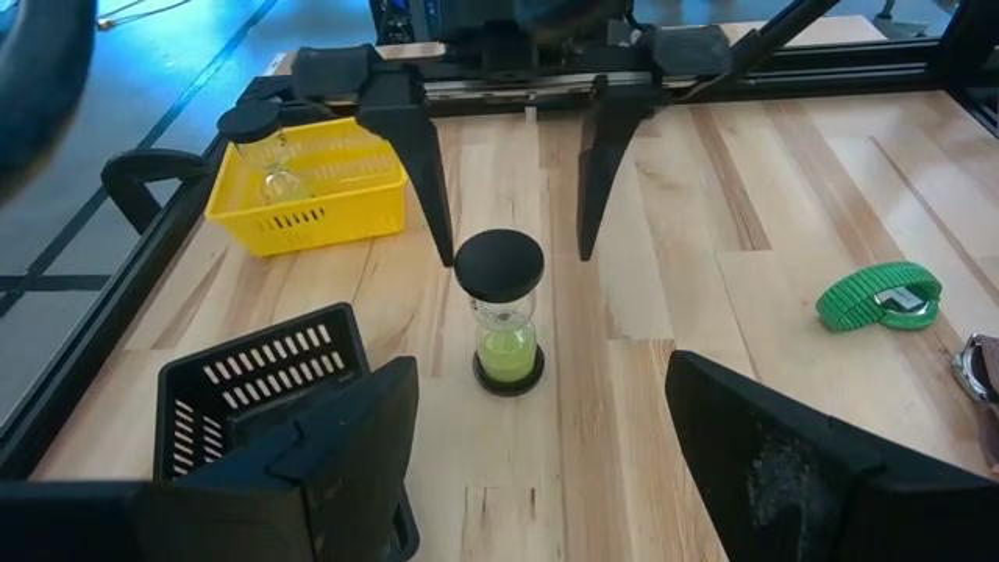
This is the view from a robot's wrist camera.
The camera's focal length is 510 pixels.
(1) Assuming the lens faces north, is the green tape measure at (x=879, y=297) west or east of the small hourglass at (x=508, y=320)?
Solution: East.
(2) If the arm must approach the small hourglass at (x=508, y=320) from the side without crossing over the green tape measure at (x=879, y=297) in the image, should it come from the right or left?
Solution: Left.
